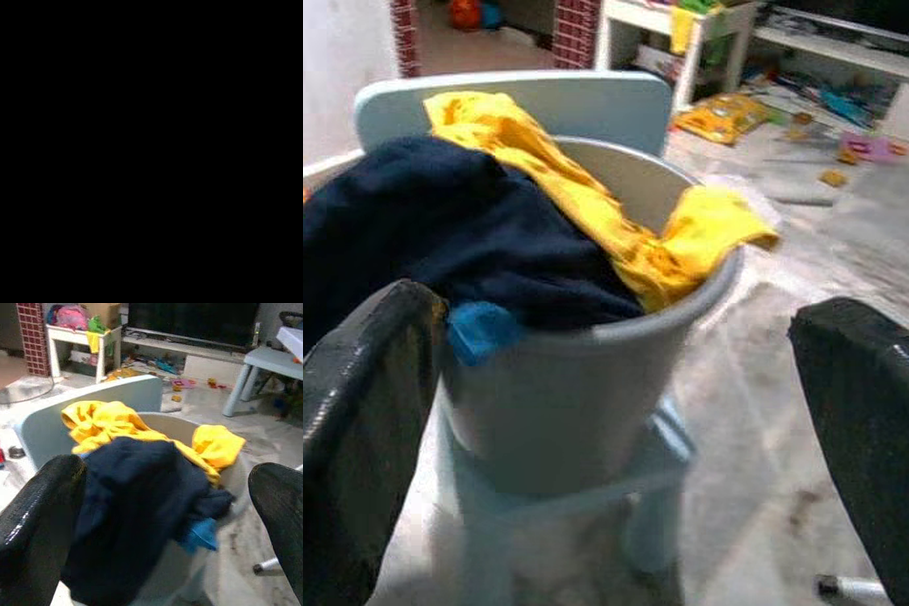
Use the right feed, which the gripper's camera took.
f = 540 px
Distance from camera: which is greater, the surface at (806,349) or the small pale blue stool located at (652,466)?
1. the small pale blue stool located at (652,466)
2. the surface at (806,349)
1. the small pale blue stool located at (652,466)
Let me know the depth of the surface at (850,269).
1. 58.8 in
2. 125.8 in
1. 58.8 in
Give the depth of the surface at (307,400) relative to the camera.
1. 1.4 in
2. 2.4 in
2. 2.4 in
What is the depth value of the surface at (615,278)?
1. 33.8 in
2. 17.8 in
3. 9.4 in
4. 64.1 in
2. 17.8 in
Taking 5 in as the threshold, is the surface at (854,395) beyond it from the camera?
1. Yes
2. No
2. No
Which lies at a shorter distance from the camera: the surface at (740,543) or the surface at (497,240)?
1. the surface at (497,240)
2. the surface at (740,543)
1. the surface at (497,240)
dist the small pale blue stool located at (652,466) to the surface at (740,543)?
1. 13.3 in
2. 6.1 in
1. 13.3 in
